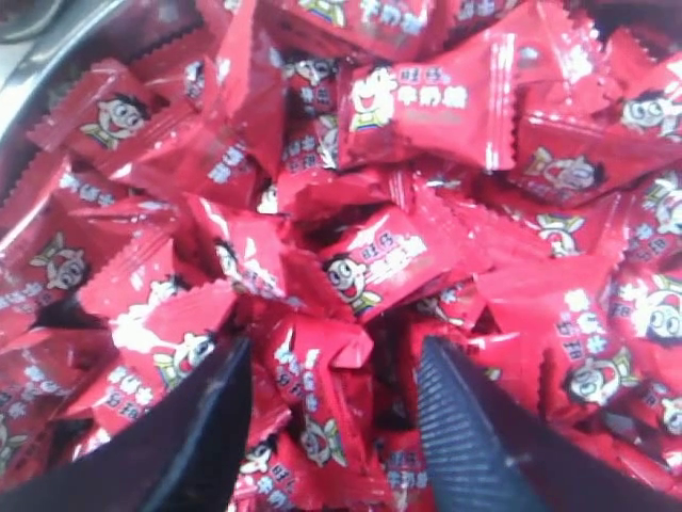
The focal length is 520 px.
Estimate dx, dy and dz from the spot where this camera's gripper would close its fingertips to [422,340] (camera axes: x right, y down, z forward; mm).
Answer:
(21, -6, 6)

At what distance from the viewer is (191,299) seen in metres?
0.13

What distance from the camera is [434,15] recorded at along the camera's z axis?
0.12 m

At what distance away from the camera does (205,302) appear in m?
0.13

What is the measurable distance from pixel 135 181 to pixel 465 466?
0.09 metres

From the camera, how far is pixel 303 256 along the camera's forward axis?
0.11m

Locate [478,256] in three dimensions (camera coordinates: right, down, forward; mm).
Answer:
(33, 6, 123)

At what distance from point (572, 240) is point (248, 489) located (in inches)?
3.81

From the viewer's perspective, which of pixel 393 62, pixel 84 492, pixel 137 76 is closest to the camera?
pixel 84 492

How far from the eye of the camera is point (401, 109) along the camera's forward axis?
0.368 ft

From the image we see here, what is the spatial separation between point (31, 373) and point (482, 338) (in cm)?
11.1

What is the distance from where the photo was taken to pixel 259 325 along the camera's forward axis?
0.14 m

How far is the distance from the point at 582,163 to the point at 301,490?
0.10m

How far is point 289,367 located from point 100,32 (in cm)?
9.5

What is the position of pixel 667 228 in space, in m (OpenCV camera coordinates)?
(0.075, -0.001, 0.121)

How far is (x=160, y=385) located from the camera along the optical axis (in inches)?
4.89

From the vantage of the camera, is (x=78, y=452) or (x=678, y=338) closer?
(x=678, y=338)

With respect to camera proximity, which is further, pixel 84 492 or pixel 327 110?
pixel 327 110

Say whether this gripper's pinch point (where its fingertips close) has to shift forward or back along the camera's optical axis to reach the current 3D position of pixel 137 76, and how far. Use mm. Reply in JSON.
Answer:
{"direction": "forward", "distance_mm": 19}

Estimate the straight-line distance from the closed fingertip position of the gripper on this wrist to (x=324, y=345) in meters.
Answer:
0.009

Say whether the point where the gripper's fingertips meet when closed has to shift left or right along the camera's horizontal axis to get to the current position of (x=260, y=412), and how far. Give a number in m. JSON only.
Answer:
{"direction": "left", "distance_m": 0.019}

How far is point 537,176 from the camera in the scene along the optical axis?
0.12 metres

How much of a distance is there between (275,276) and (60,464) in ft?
0.28

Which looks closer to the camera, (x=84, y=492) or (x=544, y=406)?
(x=84, y=492)

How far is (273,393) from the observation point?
134 mm

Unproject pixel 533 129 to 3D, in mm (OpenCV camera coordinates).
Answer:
(39, -21, 106)

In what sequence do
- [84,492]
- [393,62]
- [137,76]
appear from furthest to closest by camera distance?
[137,76] → [393,62] → [84,492]
